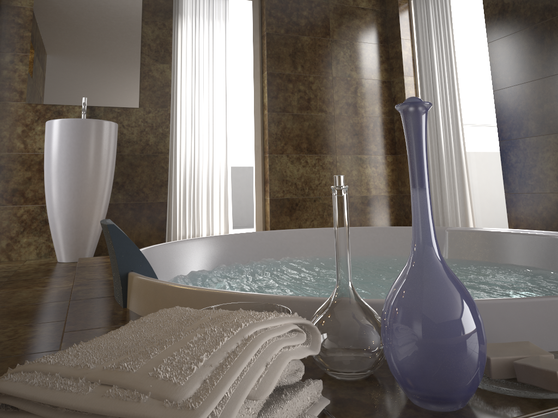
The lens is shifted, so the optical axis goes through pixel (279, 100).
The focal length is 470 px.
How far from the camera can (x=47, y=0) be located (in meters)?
3.50

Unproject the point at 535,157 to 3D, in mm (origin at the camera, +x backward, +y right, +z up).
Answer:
(-3002, 1638, -362)

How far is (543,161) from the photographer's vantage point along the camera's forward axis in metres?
2.95

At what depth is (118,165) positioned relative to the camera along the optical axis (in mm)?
3478

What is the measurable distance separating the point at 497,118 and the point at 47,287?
9.61 feet

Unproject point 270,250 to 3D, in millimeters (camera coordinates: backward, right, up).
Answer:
(-2325, -44, -741)

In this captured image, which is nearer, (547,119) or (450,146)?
(547,119)

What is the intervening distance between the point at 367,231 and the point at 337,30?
2344mm

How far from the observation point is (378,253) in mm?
2392

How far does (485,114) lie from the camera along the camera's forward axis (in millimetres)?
4187

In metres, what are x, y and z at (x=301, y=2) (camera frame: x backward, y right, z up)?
(-4.31, 0.20, 0.90)

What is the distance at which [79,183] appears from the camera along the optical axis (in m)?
2.97

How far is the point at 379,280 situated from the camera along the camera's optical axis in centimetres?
167

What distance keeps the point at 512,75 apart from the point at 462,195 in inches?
37.5

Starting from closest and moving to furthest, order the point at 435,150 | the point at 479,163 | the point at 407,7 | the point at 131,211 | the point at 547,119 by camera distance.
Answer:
the point at 547,119
the point at 131,211
the point at 435,150
the point at 479,163
the point at 407,7

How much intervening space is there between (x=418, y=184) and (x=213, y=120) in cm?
322

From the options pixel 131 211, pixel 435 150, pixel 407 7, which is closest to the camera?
pixel 131 211

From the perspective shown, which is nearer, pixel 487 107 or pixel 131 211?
pixel 131 211

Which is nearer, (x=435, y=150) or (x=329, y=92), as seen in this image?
(x=435, y=150)

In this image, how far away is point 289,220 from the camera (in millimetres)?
3880

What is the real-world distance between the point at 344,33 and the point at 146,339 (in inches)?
158

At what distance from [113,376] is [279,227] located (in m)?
3.47

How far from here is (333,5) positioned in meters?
4.44
